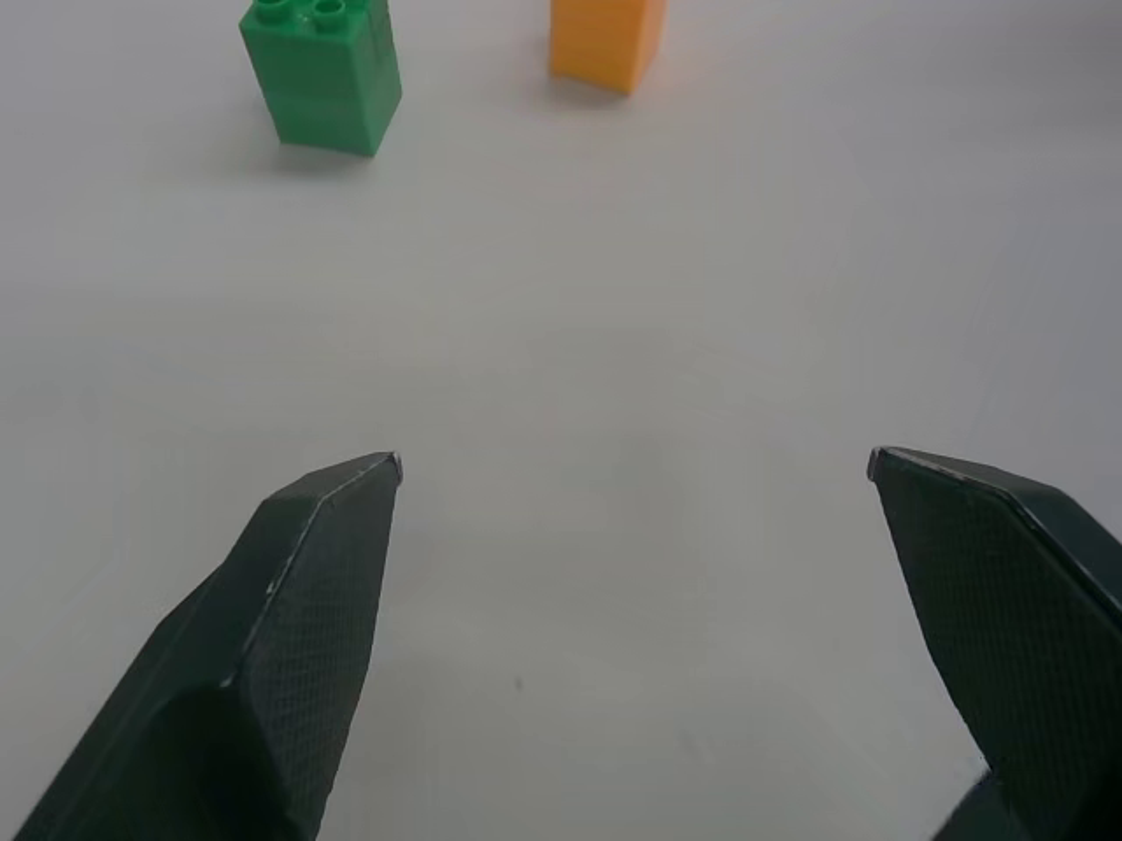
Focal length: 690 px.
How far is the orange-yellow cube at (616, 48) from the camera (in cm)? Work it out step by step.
Physical span ≈ 3.4 cm
Edges: (551, 48), (658, 48)
Apparent span = 658 − 551 = 107 px
Distance = focal length × physical span ÷ apparent span = 690 × 3.4 ÷ 107 = 21.9 cm
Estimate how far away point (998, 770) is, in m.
0.071
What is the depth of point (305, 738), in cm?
6.4
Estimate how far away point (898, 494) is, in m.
0.093
